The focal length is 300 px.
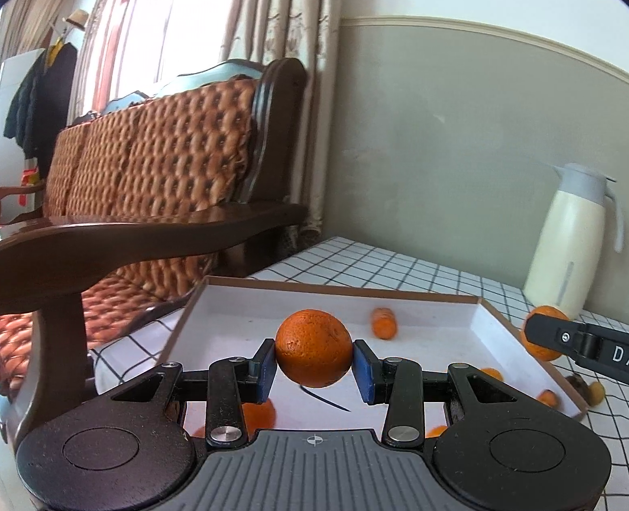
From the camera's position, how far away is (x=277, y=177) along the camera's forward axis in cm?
62.9

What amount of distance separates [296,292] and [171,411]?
0.246 metres

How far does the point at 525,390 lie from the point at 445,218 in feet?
1.432

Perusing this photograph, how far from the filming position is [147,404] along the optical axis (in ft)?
0.209

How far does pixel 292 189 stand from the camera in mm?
692

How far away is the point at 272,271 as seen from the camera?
45.5 centimetres

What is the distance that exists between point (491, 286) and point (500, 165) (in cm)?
25.0

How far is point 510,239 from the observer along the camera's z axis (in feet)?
1.763

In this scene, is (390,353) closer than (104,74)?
Yes

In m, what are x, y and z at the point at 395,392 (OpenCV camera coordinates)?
(0.023, 0.039, 0.077)

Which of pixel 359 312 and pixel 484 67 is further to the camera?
pixel 484 67

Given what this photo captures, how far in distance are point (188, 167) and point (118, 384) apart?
0.528m

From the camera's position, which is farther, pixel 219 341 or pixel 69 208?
pixel 69 208

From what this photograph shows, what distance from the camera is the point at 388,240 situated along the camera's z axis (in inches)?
26.44

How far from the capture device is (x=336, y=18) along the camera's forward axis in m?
0.556

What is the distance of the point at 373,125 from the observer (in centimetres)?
62.9

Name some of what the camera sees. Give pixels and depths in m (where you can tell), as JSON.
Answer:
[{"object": "shallow cardboard box", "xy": [338, 285]}, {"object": "woven cushion", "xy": [152, 155], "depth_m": 0.684}, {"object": "small oblong kumquat", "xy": [384, 322], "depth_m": 0.305}]

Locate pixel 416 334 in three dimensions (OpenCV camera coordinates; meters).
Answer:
(0.117, 0.089, 0.324)
